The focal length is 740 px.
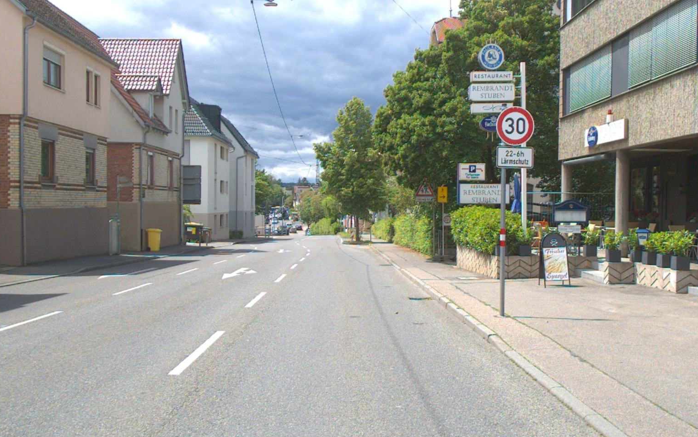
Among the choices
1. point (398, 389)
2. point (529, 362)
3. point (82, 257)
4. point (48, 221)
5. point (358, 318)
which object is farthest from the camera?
point (82, 257)

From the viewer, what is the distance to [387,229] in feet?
214

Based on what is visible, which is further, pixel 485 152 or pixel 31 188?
pixel 485 152

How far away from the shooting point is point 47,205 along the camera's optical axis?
990 inches

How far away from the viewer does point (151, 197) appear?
1514 inches

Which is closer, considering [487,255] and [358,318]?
[358,318]

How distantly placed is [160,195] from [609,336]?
33.6 metres

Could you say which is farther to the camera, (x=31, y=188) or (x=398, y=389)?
(x=31, y=188)

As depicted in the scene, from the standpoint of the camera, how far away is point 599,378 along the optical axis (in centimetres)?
729

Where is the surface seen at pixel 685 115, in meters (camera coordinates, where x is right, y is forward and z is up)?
(7.58, 16.46, 2.22)

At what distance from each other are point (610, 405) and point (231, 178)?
70.6 m

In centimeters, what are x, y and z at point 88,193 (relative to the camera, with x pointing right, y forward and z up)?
(-1013, 2894, 94)

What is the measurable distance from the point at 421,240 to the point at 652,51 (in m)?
18.0

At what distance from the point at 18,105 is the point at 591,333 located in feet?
63.5

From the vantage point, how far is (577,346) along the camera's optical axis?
8.93 metres

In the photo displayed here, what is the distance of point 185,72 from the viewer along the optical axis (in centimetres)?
4414

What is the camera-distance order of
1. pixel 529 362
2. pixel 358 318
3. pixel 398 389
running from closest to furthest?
pixel 398 389
pixel 529 362
pixel 358 318

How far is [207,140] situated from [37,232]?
34.7 metres

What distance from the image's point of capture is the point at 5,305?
1404 centimetres

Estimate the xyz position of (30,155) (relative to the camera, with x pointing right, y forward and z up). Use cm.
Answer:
(-1011, 2375, 189)

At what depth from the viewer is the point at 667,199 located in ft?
72.5

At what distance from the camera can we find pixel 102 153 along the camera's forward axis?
30704 millimetres

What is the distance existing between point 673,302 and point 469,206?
12.4 meters
